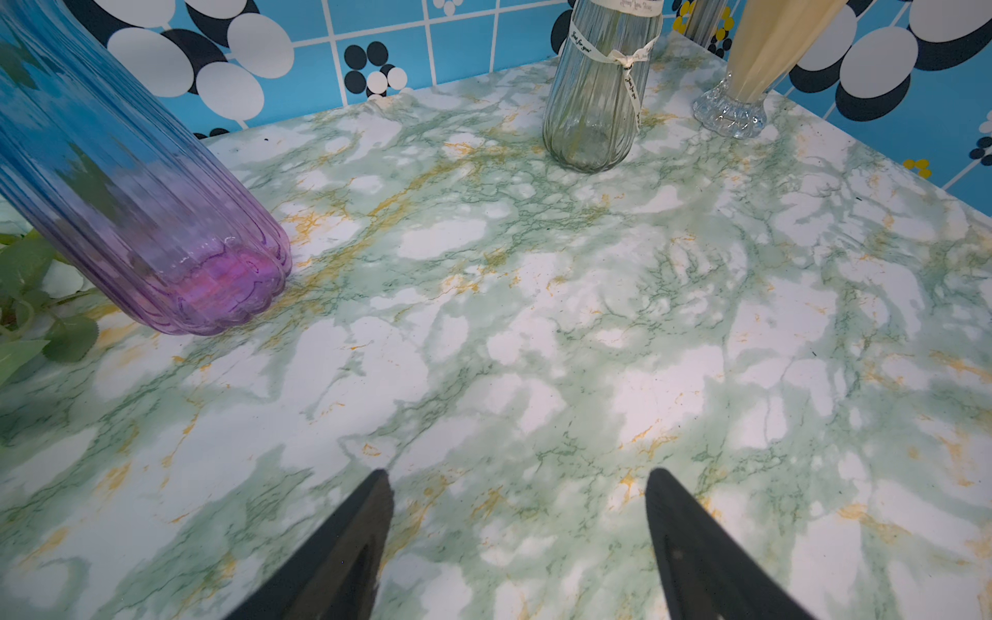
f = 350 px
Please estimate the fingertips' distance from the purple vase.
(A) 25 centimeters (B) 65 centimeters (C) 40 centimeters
(A)
